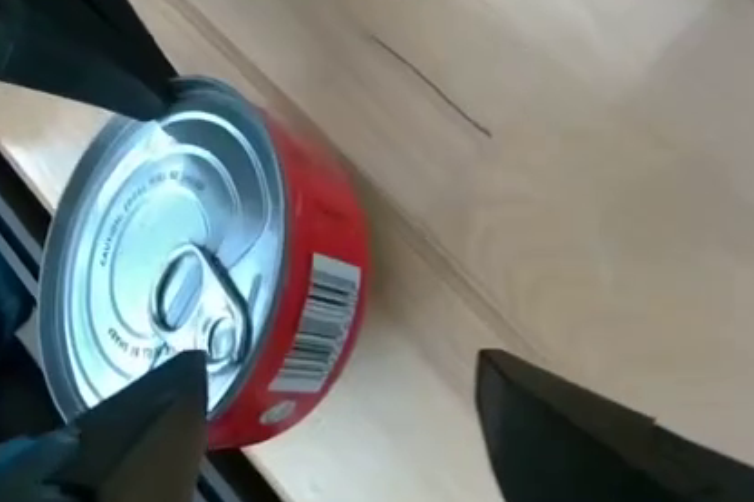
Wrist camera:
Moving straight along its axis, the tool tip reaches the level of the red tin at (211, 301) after 0.9 inches.
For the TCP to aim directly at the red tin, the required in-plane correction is 1.2 inches to the left and 0.2 inches up.
